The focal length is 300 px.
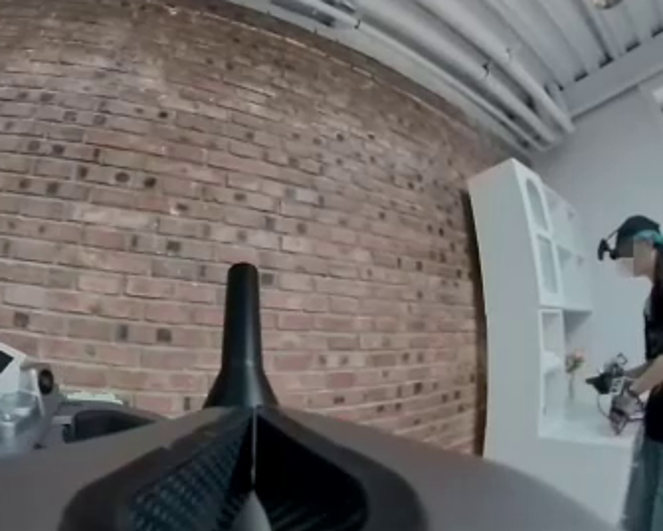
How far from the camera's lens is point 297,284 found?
0.912 m

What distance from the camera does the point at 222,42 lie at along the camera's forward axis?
924 millimetres

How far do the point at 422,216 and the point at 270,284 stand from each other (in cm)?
78.6

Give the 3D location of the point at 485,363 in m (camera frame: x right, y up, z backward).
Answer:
(0.758, -0.467, -1.412)

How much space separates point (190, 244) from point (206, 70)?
0.646m

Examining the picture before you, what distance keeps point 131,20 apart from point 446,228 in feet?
5.141

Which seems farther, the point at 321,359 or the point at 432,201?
the point at 432,201

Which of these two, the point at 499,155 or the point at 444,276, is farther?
the point at 499,155

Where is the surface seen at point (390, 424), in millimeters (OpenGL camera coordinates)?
(229, -564, -1029)

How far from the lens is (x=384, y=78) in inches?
56.45

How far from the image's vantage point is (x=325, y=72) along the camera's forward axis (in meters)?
1.191

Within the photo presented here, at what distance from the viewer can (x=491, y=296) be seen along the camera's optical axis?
4.394 ft

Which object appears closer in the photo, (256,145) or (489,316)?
(256,145)

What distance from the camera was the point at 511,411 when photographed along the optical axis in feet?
3.851

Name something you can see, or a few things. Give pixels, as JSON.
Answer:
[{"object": "stem", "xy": [238, 335]}]

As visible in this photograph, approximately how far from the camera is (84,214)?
1.928 ft

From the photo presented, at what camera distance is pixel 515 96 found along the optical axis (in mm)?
1713

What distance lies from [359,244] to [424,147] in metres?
0.734
